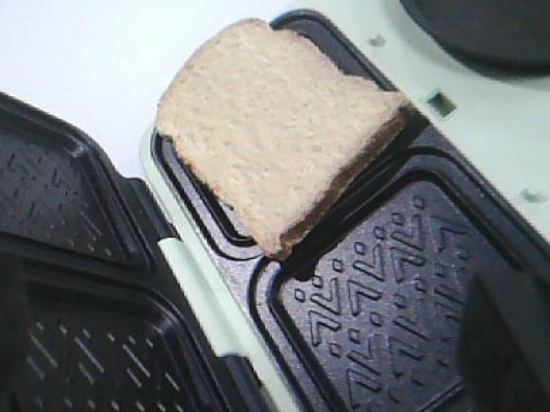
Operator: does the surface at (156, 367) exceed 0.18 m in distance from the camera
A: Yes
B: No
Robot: A
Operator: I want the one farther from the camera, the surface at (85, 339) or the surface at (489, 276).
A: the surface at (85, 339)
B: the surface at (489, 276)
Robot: A
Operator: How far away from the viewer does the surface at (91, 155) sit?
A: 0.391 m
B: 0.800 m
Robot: A
